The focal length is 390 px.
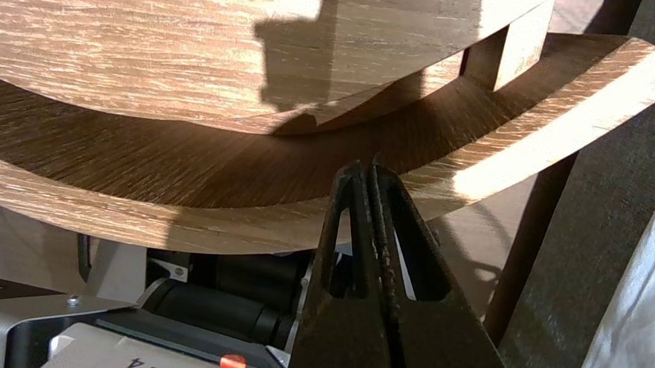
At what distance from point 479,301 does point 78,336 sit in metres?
0.678

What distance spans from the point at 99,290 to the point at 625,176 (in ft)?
2.186

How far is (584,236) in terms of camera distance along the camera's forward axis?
49.3 cm

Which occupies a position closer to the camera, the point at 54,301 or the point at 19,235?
the point at 54,301

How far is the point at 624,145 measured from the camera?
447 mm

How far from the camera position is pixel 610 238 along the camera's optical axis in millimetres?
439

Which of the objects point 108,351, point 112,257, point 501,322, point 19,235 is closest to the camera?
point 108,351

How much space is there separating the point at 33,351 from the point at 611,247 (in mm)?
584

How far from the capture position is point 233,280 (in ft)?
1.833

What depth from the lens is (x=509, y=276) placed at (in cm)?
70.1

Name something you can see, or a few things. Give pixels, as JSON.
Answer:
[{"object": "tabletop", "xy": [111, 37]}]

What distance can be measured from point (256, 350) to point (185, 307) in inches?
3.93

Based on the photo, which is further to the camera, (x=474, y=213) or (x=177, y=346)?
(x=474, y=213)

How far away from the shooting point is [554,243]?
56.4cm

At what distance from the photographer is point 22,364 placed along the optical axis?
0.320 m

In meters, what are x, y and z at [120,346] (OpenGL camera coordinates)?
(-0.173, -0.136, -0.322)

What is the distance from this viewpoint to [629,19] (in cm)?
50.0

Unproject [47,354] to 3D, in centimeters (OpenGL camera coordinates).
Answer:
(-24.2, -14.8, -33.0)
